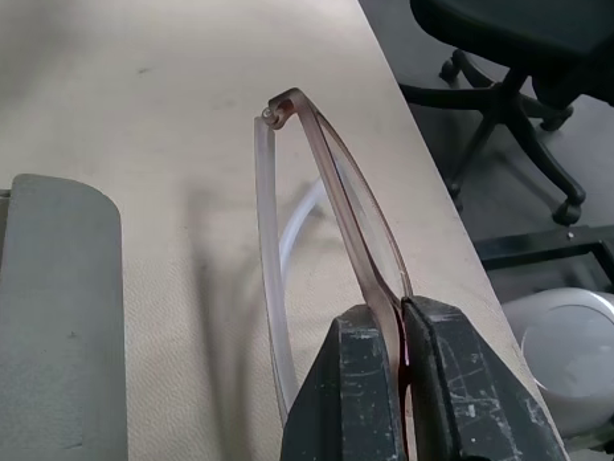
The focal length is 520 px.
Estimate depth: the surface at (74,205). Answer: 10.7 centimeters
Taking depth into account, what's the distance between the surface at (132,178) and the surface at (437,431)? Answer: 11.2 centimeters
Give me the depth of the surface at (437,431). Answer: 6.3 centimeters
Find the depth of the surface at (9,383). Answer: 8.2 centimeters
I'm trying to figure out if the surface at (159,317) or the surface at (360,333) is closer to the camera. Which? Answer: The surface at (360,333)
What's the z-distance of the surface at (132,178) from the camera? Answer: 14.6 centimeters
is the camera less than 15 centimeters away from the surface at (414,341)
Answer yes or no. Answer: Yes
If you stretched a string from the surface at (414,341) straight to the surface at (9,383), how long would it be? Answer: 6.4 centimeters
